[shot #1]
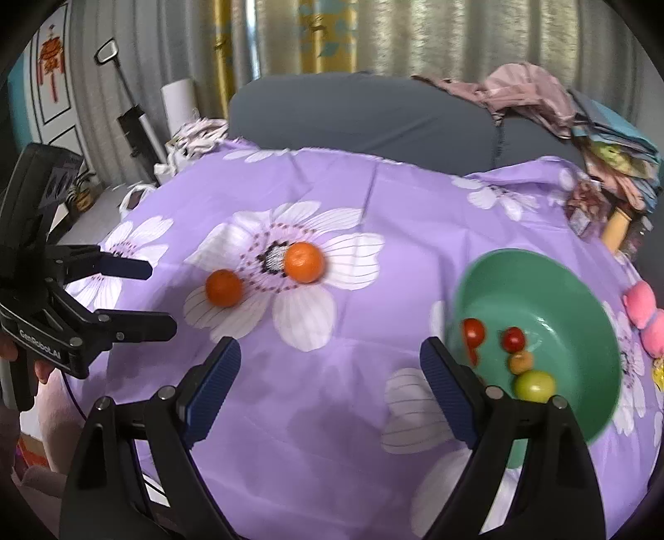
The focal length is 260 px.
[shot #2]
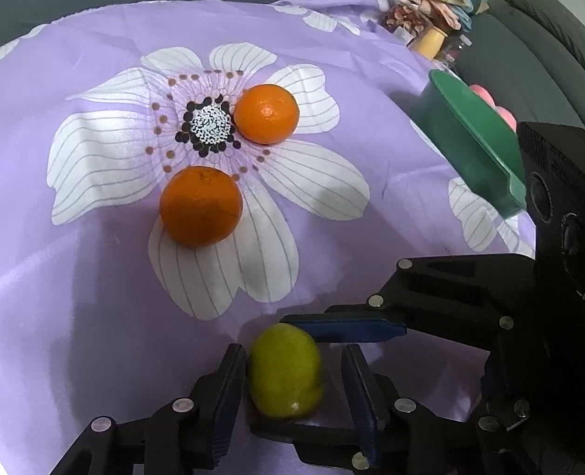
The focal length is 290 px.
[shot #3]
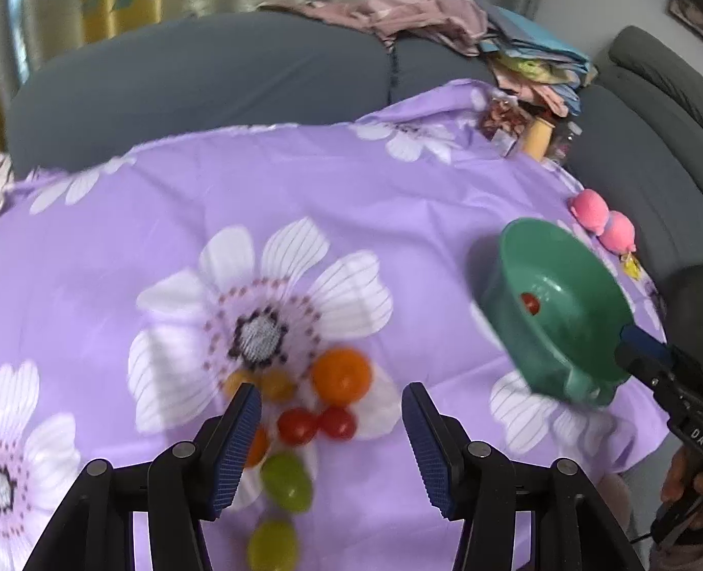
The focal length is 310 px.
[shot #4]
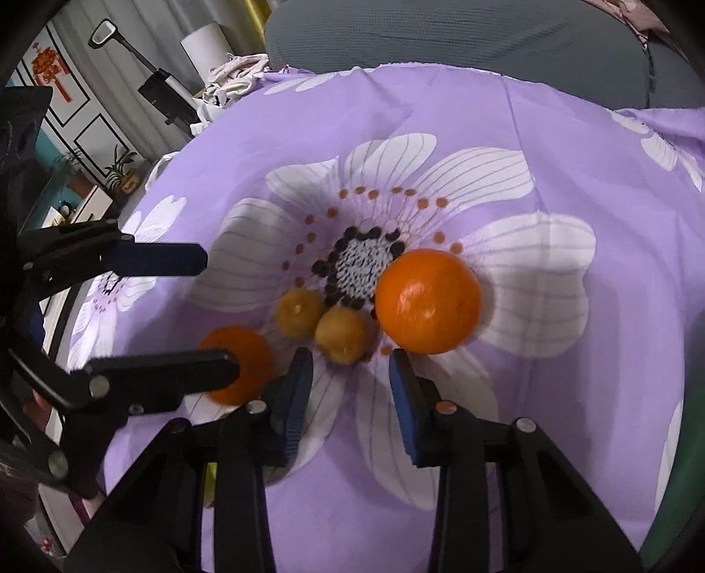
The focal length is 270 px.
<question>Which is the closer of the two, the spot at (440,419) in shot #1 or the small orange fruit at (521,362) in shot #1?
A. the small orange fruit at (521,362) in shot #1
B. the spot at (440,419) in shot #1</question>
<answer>B. the spot at (440,419) in shot #1</answer>
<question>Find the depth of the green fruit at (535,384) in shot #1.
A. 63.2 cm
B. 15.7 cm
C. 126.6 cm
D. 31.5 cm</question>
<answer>B. 15.7 cm</answer>
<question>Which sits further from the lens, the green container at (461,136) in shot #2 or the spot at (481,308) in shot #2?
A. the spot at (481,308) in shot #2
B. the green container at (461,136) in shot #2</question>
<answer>B. the green container at (461,136) in shot #2</answer>
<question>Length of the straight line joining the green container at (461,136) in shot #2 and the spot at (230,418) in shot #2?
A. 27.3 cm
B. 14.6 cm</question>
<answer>A. 27.3 cm</answer>
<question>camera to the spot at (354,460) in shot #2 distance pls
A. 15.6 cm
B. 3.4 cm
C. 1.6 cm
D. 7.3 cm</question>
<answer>D. 7.3 cm</answer>
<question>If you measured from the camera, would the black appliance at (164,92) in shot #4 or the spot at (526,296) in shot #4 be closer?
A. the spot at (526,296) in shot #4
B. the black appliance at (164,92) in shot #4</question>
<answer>A. the spot at (526,296) in shot #4</answer>
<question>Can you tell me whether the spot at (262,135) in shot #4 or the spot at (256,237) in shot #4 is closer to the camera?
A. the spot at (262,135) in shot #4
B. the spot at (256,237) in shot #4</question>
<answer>B. the spot at (256,237) in shot #4</answer>
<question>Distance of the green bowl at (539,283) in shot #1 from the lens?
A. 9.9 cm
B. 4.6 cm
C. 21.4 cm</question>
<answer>C. 21.4 cm</answer>
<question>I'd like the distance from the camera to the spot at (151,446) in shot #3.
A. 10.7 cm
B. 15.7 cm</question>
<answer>B. 15.7 cm</answer>
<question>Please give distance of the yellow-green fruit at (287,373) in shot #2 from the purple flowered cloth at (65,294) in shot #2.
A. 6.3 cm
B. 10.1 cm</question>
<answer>B. 10.1 cm</answer>
